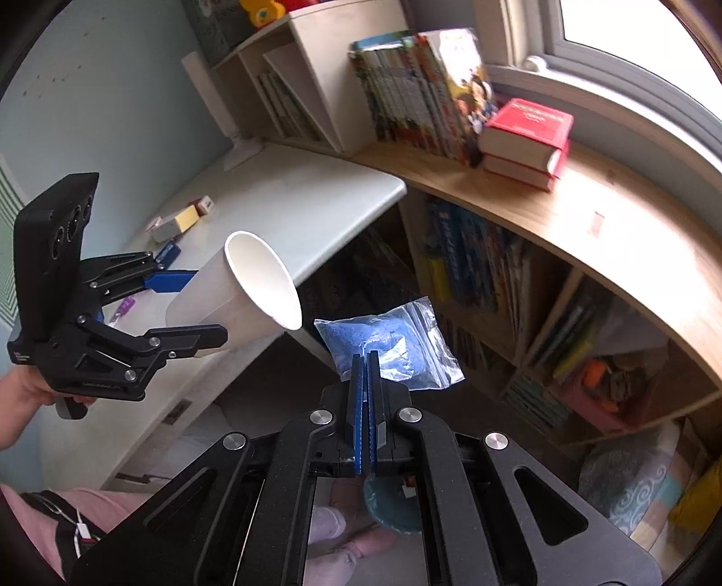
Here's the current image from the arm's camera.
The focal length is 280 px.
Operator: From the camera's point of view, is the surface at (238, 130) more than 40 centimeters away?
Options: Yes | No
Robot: Yes
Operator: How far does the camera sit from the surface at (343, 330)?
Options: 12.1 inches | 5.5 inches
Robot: 5.5 inches
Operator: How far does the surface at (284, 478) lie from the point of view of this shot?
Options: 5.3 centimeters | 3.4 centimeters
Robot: 5.3 centimeters
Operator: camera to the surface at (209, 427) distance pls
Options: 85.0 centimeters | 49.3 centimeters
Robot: 85.0 centimeters
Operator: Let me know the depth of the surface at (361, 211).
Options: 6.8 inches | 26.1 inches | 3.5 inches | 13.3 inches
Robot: 13.3 inches
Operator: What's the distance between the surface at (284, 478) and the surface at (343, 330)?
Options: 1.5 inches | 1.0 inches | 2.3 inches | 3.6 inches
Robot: 3.6 inches
